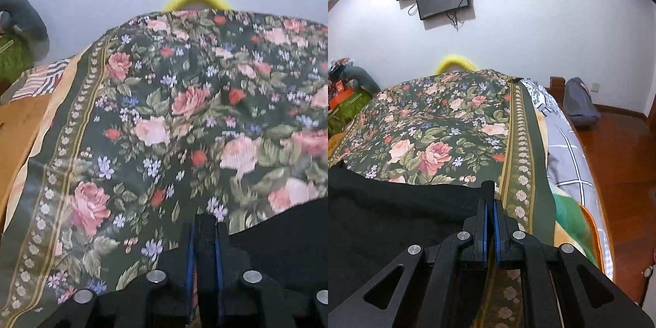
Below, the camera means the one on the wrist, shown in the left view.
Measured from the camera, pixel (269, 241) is 12.2 cm away.
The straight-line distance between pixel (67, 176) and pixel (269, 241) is 23.4 cm.
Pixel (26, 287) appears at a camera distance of 19.5 cm.
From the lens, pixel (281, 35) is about 42.1 cm away.
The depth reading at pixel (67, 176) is 27.1 cm.
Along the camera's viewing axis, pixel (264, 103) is 29.5 cm out.
